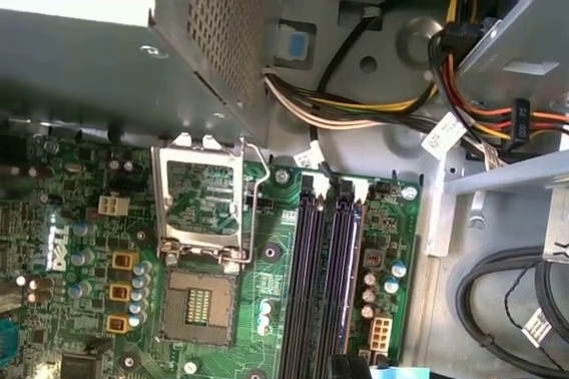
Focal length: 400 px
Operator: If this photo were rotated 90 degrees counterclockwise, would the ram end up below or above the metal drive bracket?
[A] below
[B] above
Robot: [A]
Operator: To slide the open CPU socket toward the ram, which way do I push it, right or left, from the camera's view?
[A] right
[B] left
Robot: [A]
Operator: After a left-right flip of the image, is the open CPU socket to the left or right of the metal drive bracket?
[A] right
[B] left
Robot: [A]
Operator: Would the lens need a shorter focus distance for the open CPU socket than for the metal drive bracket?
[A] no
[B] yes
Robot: [A]
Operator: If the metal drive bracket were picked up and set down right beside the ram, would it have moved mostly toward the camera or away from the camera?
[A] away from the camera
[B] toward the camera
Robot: [A]
